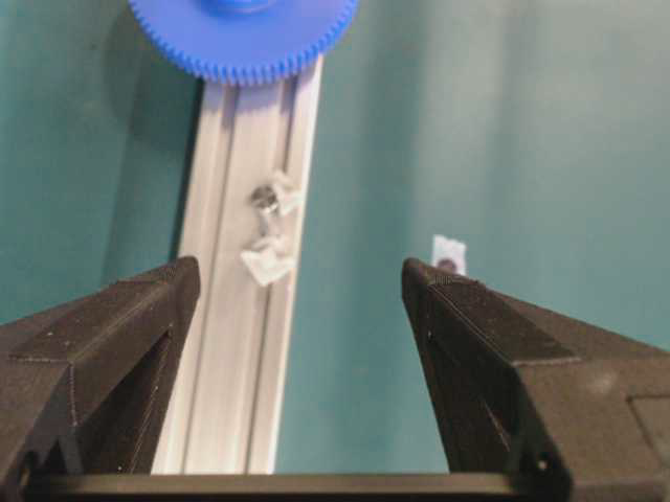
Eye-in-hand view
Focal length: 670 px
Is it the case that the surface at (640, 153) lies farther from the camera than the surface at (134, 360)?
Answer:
Yes
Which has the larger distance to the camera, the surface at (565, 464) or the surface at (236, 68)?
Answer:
The surface at (236, 68).
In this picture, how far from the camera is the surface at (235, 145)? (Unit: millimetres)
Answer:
Maybe 320 mm.
